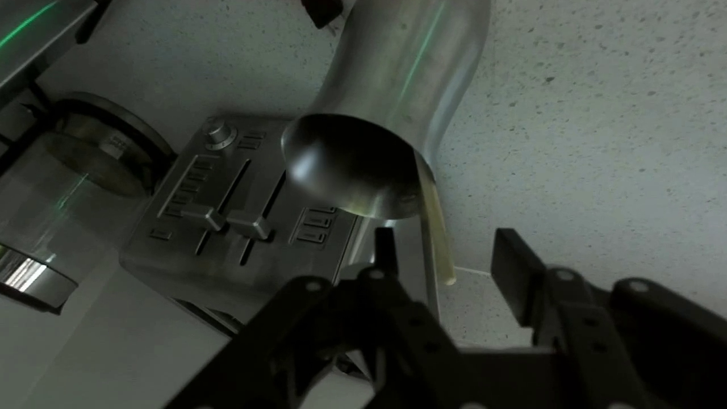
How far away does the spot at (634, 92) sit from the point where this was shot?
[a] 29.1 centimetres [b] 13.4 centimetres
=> a
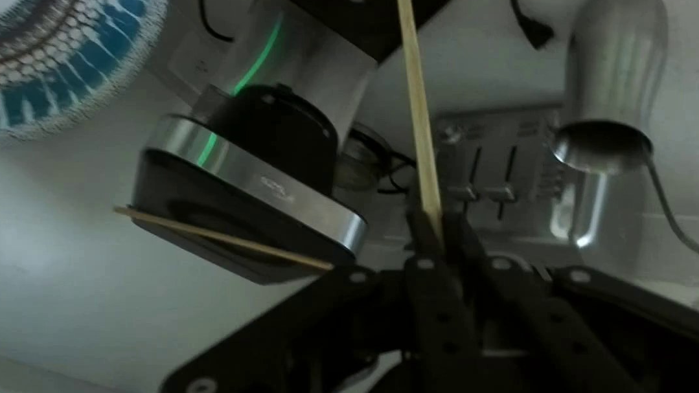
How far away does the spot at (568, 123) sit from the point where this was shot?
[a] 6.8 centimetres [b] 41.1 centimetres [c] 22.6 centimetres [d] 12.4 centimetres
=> b
